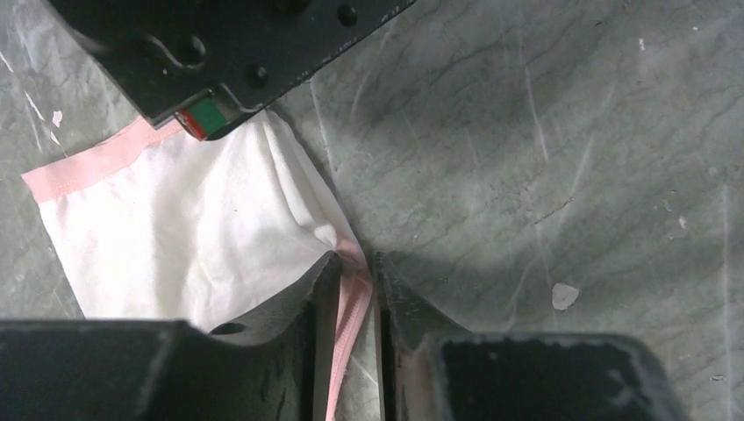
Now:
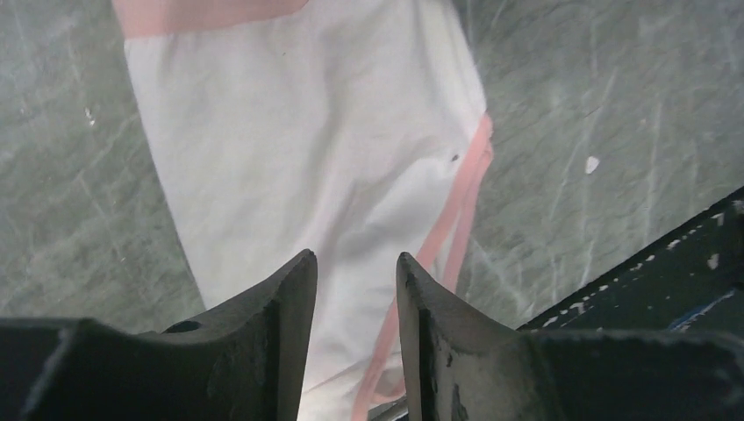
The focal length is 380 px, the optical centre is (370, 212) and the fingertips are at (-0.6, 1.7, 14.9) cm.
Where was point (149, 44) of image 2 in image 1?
[50, 205]
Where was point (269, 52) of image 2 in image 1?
[123, 201]
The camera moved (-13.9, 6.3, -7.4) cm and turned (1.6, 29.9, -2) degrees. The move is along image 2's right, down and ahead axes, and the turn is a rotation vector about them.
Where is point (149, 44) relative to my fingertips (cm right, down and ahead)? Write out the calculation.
Same point in image 1: (50, 205)
Lens distortion: small
Without the rotation = (50, 205) rotated by (-1.6, -29.9, 2) degrees = (-672, 183)
Disparity in x = -672 - 149 = -821 px
Pixels from centre = -672 - 370 = -1042 px
Depth = (focal length * move right - pixels from centre * move ahead) / disparity = (380 * (-13.9) - (-1042) * (-7.4)) / (-821) = (-5282 - 7710.8) / (-821) = -12992.8 / (-821) = 15.8 cm
Right of the camera ≈ -9.3 cm
Down from the camera ≈ -7.1 cm
From the fingertips = (right, down, depth) - fingertips = (-9.3, -7.1, 15.8) - (-0.6, 1.7, 14.9) = (-8.7, -8.8, 0.9) cm
Would closing now pinch that exact spot? no
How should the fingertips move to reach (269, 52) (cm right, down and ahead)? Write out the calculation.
Same point in image 1: (123, 201)
Lens distortion: small
Without the rotation = (123, 201) rotated by (-1.6, -29.9, 2) degrees = (-371, 186)
Disparity in x = -371 - 269 = -640 px
Pixels from centre = -371 - 370 = -741 px
Depth = (focal length * move right - pixels from centre * move ahead) / disparity = (380 * (-13.9) - (-741) * (-7.4)) / (-640) = (-5282 - 5483.4) / (-640) = -10765.4 / (-640) = 16.8 cm
Right of the camera = (x - centre x) * depth / focal length = (269 - 370) * 16.8 / 380 = -4.5 cm
Down from the camera = (y - centre y) * depth / focal length = (52 - 212) * 16.8 / 380 = -7.1 cm
From the fingertips = (right, down, depth) - fingertips = (-4.5, -7.1, 16.8) - (-0.6, 1.7, 14.9) = (-3.9, -8.8, 1.9) cm
Would closing now pinch that exact spot? no
